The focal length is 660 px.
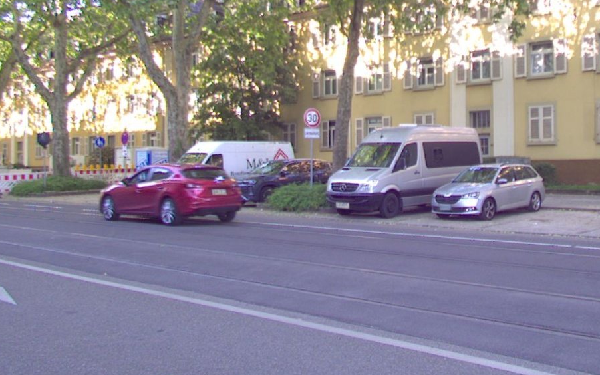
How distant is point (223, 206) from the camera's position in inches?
602

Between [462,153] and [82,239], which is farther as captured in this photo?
[462,153]

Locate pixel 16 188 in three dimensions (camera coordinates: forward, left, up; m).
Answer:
(36.70, 14.15, 0.03)

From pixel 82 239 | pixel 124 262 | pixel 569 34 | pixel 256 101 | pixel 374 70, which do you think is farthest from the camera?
pixel 256 101

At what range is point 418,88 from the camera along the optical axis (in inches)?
1345

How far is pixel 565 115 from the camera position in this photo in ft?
91.2

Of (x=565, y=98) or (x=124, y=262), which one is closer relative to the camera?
(x=124, y=262)

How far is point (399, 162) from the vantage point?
60.3ft

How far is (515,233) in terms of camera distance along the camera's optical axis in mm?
14641

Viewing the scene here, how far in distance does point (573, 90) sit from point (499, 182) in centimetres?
1272

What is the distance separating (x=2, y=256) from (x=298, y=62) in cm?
3033

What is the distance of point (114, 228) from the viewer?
16.5m

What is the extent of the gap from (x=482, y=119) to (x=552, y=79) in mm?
4160

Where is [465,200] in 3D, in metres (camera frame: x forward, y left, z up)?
(16.83, -4.31, -0.34)

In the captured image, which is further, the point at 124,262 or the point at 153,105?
the point at 153,105

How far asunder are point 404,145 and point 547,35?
13.8 meters

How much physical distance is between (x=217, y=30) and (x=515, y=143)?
743 inches

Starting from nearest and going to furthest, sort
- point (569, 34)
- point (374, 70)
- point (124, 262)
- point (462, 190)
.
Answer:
point (124, 262) → point (462, 190) → point (569, 34) → point (374, 70)

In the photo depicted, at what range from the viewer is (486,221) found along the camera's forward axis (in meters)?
17.0

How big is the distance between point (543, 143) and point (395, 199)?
13299 millimetres

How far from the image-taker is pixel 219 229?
609 inches

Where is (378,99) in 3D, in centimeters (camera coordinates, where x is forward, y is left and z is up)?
(3591, -436, 468)

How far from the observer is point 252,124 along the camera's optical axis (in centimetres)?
3820
